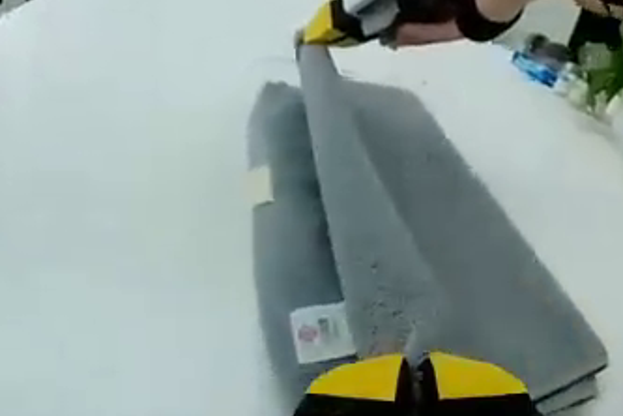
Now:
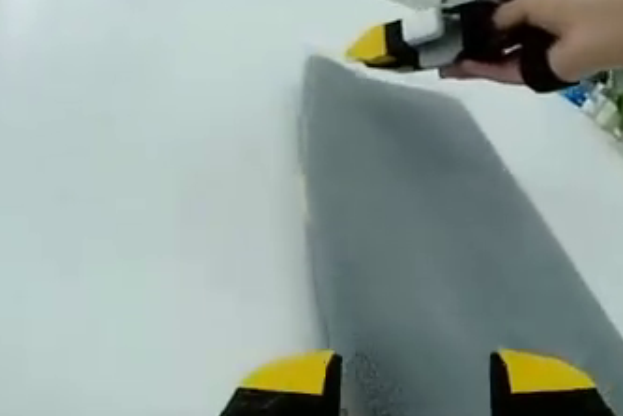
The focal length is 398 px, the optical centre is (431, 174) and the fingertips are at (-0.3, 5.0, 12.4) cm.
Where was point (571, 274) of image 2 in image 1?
[525, 254]
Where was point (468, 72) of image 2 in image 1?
[413, 37]
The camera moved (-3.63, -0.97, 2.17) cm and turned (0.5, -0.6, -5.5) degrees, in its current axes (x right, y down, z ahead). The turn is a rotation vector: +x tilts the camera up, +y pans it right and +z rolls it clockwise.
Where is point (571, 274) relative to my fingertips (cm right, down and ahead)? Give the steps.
In image 1: (525, 254)
Lens distortion: too large to triangulate
Depth ≈ 27.8 cm
Right of the camera ≈ 10.5 cm
Down from the camera ≈ 7.5 cm
From the fingertips = (right, down, depth) − fingertips = (10.5, 7.5, 27.8) − (-0.3, 5.0, 12.4) = (10.8, 2.5, 15.4) cm
Is that point where the fingertips would close? no
